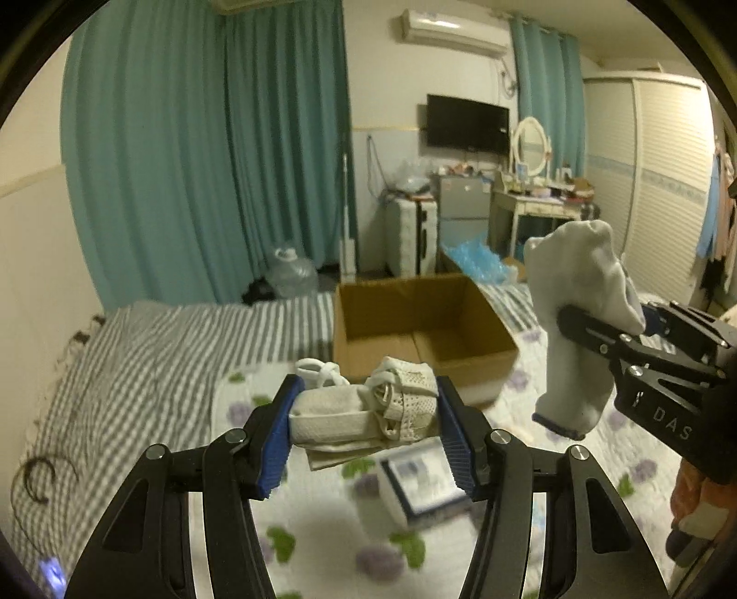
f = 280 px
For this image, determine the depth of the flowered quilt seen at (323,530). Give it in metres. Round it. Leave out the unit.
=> 0.23
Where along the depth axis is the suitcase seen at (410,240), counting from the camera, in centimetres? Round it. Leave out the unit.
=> 183
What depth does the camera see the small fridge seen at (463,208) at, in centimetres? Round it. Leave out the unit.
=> 177
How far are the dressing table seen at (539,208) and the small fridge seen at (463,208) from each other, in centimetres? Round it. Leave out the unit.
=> 64
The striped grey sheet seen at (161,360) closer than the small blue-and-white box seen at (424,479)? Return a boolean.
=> false
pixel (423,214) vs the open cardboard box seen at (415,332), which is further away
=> pixel (423,214)
